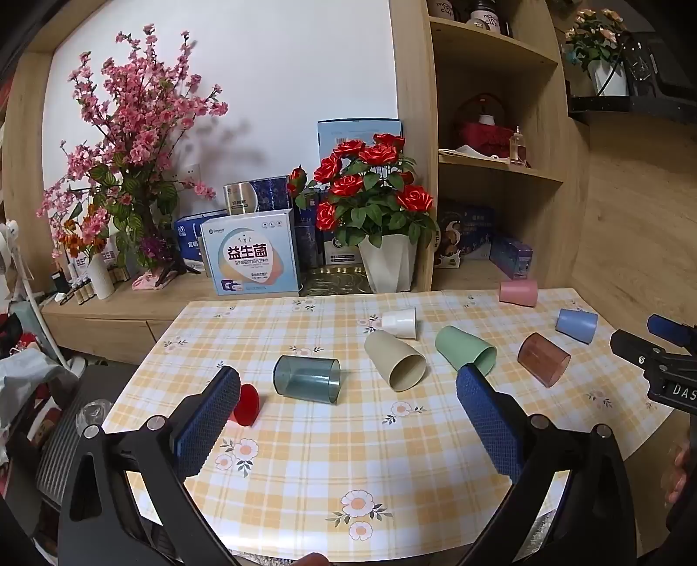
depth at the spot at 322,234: 891 millimeters.
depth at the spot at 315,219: 856 millimeters.
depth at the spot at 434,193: 572 millimeters.
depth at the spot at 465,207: 865 millimeters.
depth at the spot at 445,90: 703 millimeters.
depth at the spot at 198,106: 615 millimeters.
